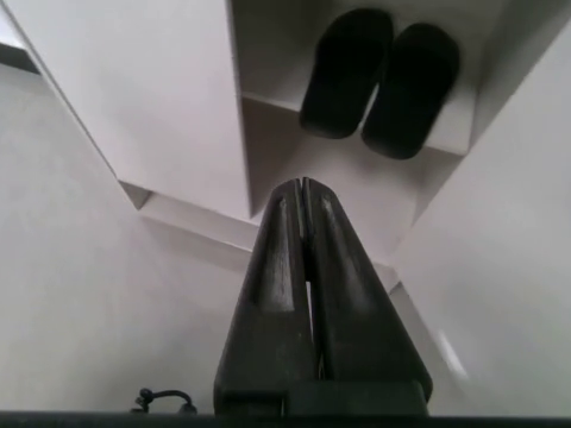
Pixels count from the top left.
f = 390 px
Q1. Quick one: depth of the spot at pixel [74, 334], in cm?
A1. 79.2 centimeters.

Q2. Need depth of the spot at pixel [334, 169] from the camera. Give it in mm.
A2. 756 millimeters.

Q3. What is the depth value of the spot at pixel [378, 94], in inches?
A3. 19.7 inches.

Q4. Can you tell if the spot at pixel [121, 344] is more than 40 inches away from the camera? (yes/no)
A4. No.

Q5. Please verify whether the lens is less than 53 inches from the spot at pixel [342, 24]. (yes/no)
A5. Yes.

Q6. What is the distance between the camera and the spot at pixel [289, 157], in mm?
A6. 752 millimeters.

